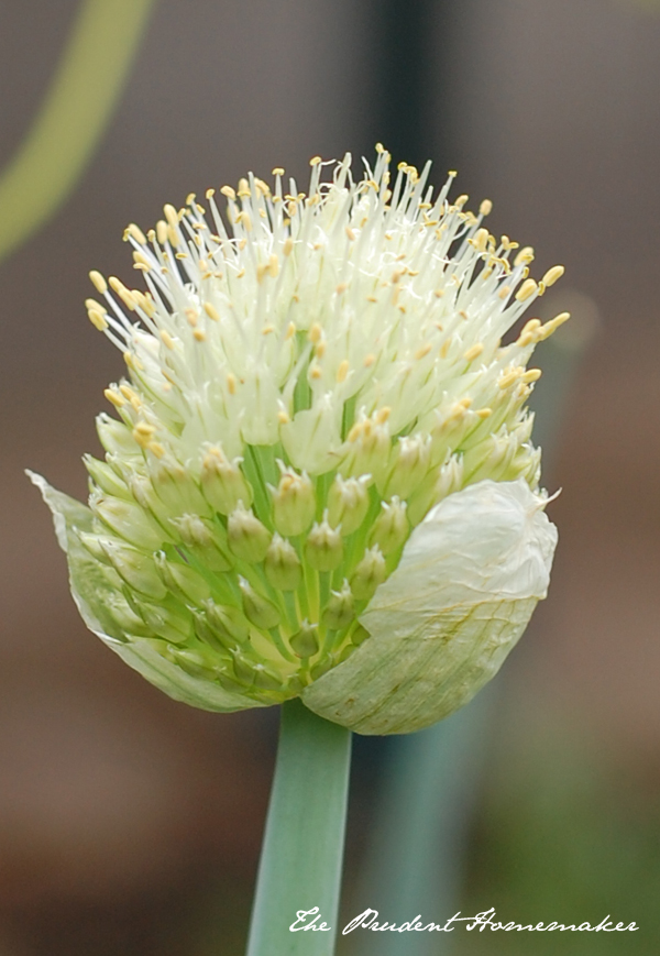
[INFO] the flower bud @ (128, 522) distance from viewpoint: 130 mm
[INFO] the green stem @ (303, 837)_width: 6 mm
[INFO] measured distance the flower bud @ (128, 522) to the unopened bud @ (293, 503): 17 mm
